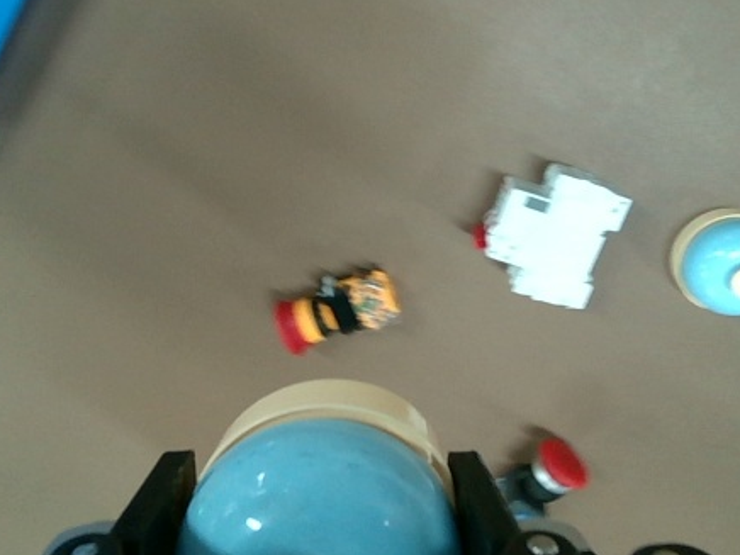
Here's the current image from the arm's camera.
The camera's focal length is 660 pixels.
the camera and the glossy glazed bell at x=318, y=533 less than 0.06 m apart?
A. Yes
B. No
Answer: B
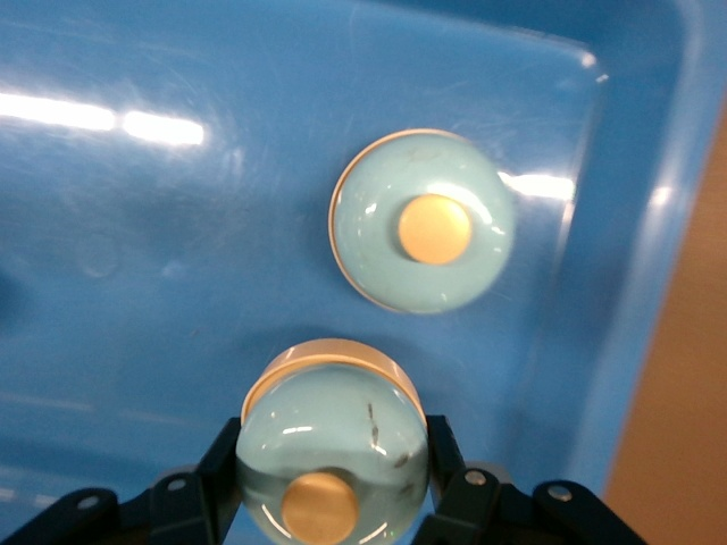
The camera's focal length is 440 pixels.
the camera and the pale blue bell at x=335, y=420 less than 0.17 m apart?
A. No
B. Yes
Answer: B
